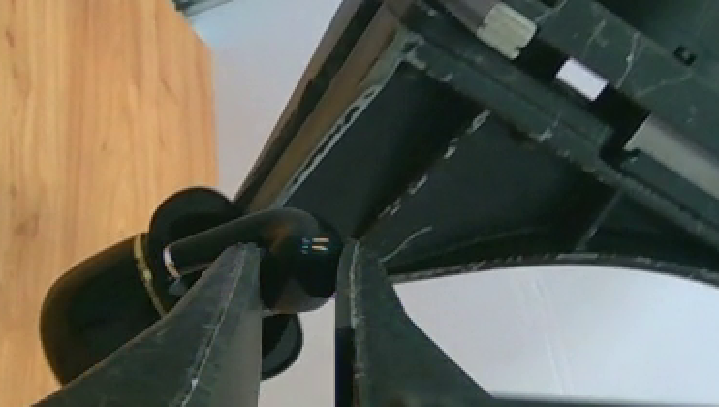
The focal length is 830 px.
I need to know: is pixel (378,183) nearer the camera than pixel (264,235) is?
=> no
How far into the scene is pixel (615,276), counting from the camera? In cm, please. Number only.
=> 57.5
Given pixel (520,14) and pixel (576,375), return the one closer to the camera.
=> pixel (520,14)
